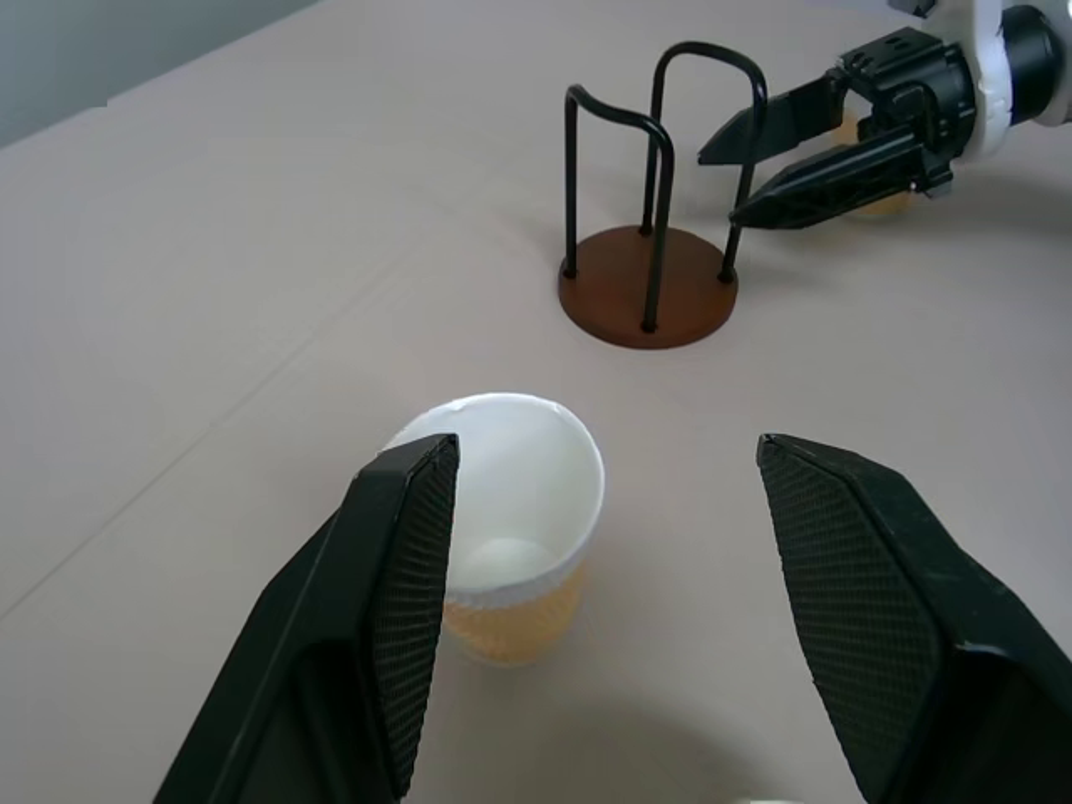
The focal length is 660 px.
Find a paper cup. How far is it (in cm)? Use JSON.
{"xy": [499, 590], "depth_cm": 17.7}
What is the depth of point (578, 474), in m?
0.21
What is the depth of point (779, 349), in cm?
33.7
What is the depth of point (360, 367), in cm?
34.2
